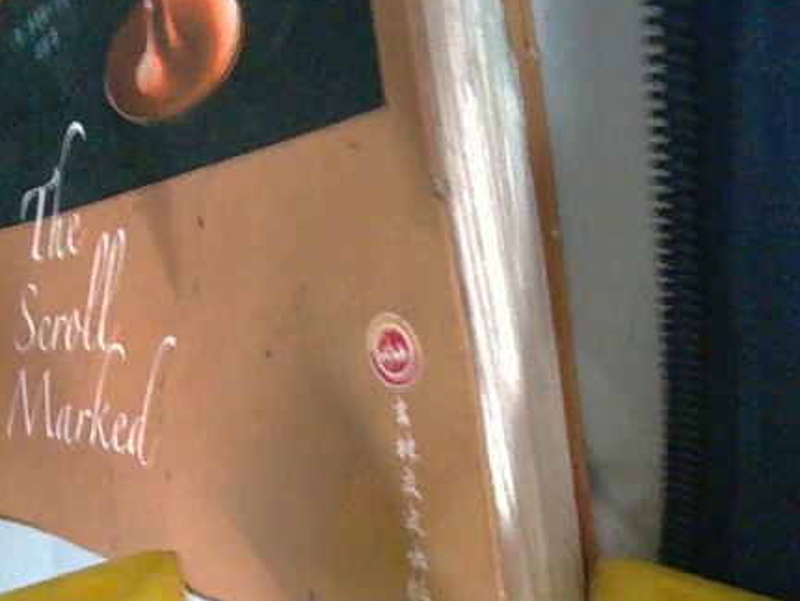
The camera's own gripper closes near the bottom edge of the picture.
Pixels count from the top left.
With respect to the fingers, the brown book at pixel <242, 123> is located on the left.
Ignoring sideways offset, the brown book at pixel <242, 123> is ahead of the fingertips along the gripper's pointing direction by 0.6 in.
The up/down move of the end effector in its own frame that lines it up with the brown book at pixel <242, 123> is 2.2 in up.
